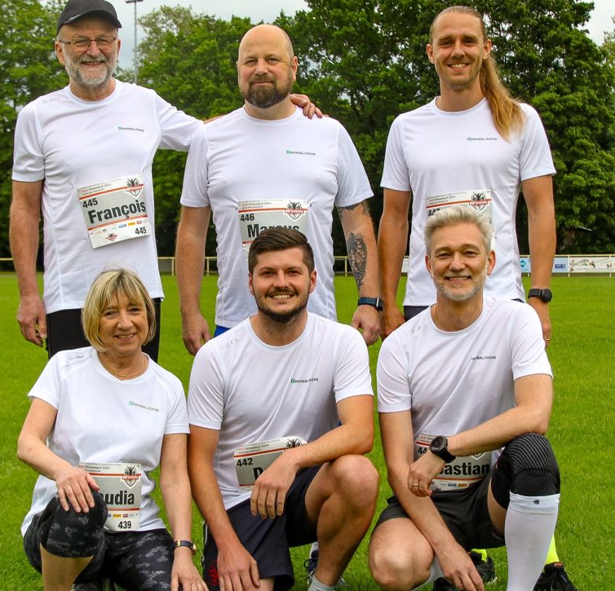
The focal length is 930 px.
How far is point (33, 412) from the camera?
361 centimetres

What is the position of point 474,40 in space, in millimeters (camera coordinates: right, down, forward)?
(734, -1124, 4113)

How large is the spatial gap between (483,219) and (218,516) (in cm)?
157

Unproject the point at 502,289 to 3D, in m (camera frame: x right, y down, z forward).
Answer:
(0.88, -0.03, 4.21)

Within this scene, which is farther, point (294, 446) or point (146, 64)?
point (146, 64)

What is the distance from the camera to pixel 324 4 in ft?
135

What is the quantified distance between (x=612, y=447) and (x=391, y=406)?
12.3 feet

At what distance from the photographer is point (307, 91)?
4020cm

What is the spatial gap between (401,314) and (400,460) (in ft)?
4.34

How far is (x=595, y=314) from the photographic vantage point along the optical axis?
711 inches

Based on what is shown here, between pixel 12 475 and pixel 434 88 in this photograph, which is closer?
pixel 12 475

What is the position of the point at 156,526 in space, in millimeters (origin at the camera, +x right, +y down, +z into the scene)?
(-607, 926, 3734)

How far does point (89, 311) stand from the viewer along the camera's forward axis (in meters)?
3.65

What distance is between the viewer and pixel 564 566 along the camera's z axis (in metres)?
4.19

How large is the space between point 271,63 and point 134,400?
1.60 m

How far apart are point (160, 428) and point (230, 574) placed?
0.62 meters

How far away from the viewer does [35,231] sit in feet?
14.5

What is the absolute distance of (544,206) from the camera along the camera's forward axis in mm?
4396

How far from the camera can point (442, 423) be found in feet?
12.4

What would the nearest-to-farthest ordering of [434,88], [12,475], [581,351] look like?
[12,475], [581,351], [434,88]

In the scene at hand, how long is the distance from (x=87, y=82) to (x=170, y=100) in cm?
3954

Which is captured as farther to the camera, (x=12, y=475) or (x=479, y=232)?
(x=12, y=475)

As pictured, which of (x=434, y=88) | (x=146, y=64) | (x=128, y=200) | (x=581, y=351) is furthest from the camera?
(x=146, y=64)
